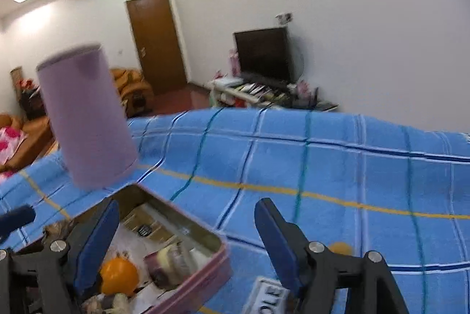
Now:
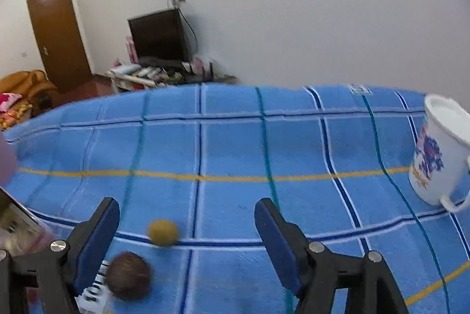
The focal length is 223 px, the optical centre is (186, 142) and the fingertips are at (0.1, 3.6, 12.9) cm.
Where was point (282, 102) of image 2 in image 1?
[422, 143]
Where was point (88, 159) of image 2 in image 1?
[246, 171]
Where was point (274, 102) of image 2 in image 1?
[417, 142]
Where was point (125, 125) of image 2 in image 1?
[287, 143]
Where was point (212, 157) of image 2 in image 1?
[370, 187]
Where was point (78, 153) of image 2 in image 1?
[231, 162]
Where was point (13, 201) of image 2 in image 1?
[154, 203]
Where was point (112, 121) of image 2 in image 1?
[270, 135]
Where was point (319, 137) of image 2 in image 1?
[447, 180]
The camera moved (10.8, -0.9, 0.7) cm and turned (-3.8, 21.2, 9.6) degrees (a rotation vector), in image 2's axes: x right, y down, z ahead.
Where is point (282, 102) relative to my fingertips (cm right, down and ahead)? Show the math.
Match in image 1: (422, 143)
Lens distortion: too large to triangulate
Depth by eye ~ 25.6 cm
Right of the camera ~ 11.9 cm
Down from the camera ~ -4.9 cm
Offset = (right, down, depth) - fingertips = (11.9, -4.9, 25.6) - (0.1, 3.6, 12.9) = (11.8, -8.5, 12.7) cm
Would the fingertips close on that exact spot? no
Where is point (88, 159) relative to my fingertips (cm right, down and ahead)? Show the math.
Match in image 1: (246, 171)
Lens distortion: too large to triangulate
Depth by eye ~ 28.4 cm
Right of the camera ~ -13.4 cm
Down from the camera ~ 2.4 cm
Offset = (right, down, depth) - fingertips = (-13.4, 2.4, 28.4) - (0.1, 3.6, 12.9) = (-13.5, -1.2, 15.5) cm
Would the fingertips close on that exact spot? no
